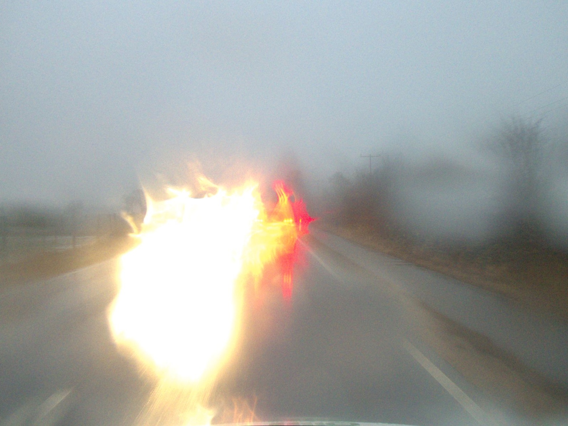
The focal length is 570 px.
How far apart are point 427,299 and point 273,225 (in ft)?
34.5

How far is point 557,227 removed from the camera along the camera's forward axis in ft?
45.5

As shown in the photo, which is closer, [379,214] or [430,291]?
[430,291]

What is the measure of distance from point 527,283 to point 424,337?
7.10m

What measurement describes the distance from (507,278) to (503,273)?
22 cm

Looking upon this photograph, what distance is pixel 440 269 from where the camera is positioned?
17.2 m

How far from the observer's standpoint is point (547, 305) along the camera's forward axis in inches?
410

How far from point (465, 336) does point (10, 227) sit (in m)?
17.8

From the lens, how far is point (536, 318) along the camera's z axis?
9.37m

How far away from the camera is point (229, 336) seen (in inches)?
275

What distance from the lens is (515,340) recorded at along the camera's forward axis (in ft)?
25.3

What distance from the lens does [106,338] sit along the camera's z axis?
6877mm

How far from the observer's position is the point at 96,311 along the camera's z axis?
8.94m

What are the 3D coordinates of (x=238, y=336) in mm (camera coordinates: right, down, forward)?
(-550, 1433, 6979)

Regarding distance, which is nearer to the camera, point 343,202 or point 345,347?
point 345,347

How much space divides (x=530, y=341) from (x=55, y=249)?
2190 cm

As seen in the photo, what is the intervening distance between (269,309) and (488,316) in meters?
12.5

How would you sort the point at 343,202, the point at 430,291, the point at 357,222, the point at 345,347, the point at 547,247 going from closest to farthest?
the point at 345,347 < the point at 430,291 < the point at 547,247 < the point at 357,222 < the point at 343,202

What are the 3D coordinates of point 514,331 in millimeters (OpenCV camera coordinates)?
(3328, 1630, 8277)

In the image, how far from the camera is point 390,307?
9963mm

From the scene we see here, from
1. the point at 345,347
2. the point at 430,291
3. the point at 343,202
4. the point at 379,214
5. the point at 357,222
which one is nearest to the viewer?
the point at 345,347

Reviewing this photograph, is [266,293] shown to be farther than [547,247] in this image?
Yes

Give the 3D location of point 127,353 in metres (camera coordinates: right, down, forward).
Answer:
(-1.76, 1.51, 6.47)
